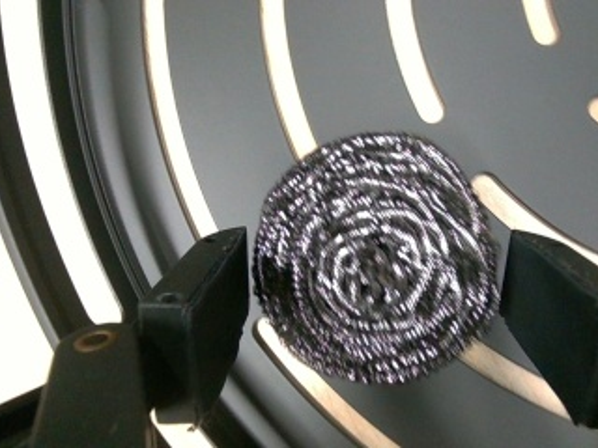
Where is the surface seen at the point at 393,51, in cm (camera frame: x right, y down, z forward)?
(3.0, -5.4, 12.4)

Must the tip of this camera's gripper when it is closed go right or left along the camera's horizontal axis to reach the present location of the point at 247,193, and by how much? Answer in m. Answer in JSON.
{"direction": "left", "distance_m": 0.035}

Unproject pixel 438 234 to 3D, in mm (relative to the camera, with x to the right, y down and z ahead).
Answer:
(21, 2, 60)

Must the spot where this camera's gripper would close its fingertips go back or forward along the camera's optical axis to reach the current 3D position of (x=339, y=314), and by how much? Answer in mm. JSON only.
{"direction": "back", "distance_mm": 47}

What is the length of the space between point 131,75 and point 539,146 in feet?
0.432

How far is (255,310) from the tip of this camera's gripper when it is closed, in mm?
45

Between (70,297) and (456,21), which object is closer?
(70,297)

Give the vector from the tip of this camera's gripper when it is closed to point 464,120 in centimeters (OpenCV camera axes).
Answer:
(3.1, -3.8, 0.9)

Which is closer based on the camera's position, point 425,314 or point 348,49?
point 425,314

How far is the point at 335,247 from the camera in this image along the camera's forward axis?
0.063 m

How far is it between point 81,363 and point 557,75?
13.7 centimetres

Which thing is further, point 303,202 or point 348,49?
point 348,49

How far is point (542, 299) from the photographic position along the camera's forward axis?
7.4 cm

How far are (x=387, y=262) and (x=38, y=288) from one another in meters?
0.079

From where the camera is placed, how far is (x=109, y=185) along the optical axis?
14.0cm

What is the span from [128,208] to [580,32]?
15.1 cm

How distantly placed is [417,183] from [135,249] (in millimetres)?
106

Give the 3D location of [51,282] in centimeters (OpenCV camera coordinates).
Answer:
(-5.8, 1.4, 10.0)

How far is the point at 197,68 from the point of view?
0.446ft

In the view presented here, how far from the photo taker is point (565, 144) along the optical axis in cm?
11.4

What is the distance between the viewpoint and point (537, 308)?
0.076 m

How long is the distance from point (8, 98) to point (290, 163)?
0.254 feet

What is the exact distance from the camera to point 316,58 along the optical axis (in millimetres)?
128

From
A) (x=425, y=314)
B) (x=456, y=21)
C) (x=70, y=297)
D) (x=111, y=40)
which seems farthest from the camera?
(x=111, y=40)

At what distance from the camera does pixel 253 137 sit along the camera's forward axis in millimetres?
132

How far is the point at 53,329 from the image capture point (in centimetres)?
8.8

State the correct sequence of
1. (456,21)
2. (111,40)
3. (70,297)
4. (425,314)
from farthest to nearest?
1. (111,40)
2. (456,21)
3. (70,297)
4. (425,314)
